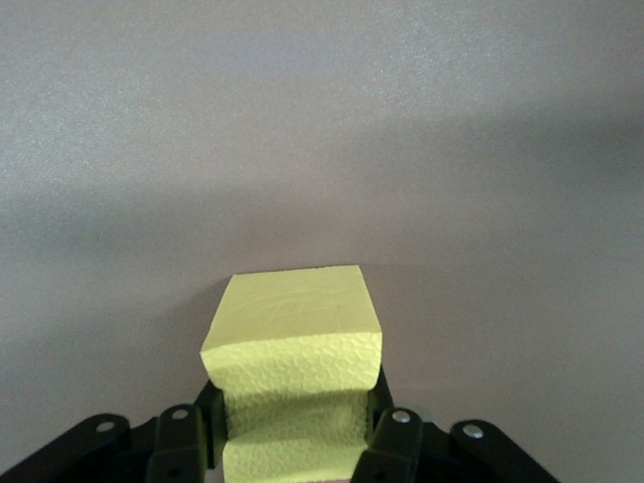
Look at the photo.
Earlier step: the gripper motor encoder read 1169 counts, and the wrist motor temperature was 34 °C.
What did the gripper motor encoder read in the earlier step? The gripper motor encoder read 1169 counts.
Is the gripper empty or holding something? Holding something
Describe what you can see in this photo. A pale yellow block with a dimpled, foam-like texture sits between two black gripper fingers at the bottom of the photo. Behind it is a plain grey surface with soft shadows and no other clear objects.
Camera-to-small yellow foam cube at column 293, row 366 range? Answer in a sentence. Measured from the camera, the small yellow foam cube at column 293, row 366 is 12.9 centimeters away.
